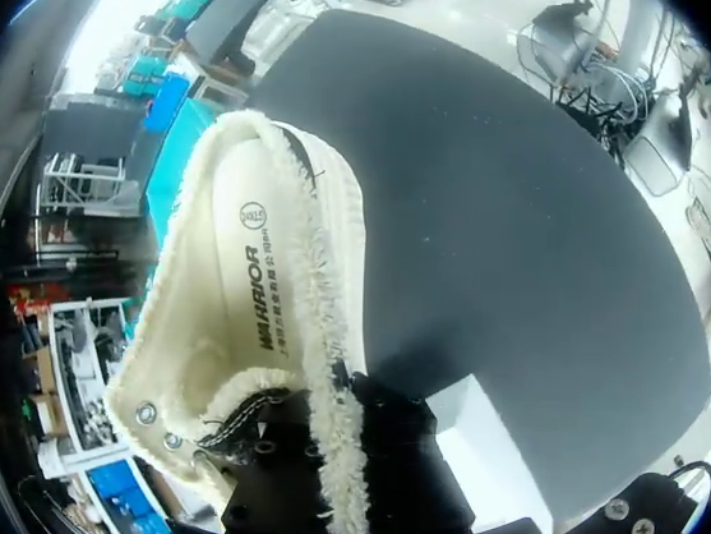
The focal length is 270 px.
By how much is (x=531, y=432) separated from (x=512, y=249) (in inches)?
10.36

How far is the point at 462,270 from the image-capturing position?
0.336 m

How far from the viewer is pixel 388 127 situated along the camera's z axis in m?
0.384

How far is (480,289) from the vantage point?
1.061ft

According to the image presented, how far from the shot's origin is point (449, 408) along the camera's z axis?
324 millimetres

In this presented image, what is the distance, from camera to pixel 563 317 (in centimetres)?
26.5

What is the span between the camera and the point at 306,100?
468mm

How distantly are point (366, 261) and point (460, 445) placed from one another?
316 mm

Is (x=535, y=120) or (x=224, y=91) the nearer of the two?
(x=535, y=120)

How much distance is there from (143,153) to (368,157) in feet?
4.508

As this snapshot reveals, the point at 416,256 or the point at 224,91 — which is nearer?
the point at 416,256

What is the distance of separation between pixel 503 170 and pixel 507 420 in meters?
0.343

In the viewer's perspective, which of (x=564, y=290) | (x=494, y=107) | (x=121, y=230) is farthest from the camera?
(x=121, y=230)

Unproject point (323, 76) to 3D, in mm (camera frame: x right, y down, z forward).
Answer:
(-60, -392, 449)

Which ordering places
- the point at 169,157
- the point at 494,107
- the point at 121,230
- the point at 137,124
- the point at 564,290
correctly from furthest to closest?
the point at 121,230 → the point at 137,124 → the point at 169,157 → the point at 494,107 → the point at 564,290

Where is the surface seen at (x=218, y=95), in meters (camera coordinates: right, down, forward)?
(-0.674, -0.879, 1.029)

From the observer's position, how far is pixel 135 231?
8.724ft

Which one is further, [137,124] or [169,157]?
[137,124]

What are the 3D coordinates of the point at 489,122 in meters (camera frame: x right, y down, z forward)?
(0.190, -0.206, 0.307)

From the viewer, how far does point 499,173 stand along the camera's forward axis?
0.306m

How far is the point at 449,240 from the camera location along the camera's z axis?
1.128ft

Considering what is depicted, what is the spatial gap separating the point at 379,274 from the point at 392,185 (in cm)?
13.2

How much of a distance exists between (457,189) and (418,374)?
0.266m
